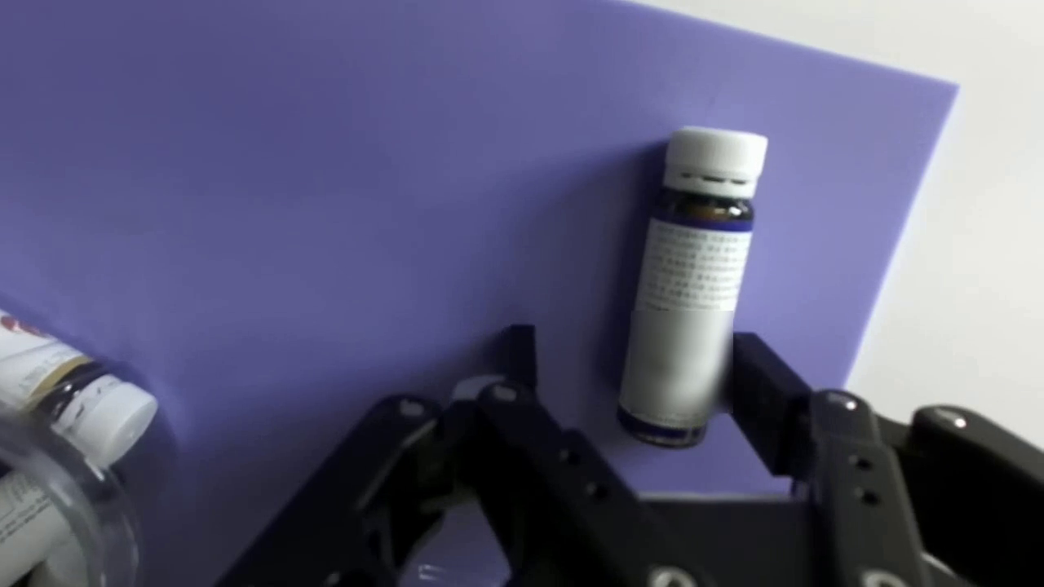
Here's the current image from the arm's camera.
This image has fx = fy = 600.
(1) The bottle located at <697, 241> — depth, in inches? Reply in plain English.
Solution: From where the picture was taken, the bottle located at <697, 241> is about 5.2in away.
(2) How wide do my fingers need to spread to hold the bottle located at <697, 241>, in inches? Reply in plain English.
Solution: Measured across, the bottle located at <697, 241> comes to 0.9in.
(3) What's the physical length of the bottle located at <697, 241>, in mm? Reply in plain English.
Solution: Tip to tip, the bottle located at <697, 241> measures about 74mm.
